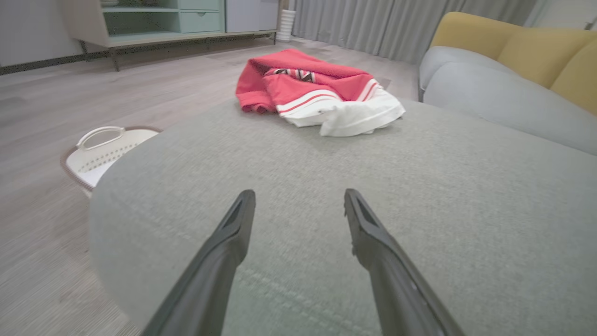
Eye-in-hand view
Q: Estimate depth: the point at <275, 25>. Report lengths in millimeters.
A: 2631
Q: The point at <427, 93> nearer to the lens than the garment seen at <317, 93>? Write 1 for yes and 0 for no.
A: 0
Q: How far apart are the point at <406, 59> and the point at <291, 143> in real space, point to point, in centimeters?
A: 369.7
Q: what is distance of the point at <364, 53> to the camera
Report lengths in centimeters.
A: 331.0
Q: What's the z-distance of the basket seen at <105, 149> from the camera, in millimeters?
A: 595
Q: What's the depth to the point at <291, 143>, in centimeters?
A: 25.3
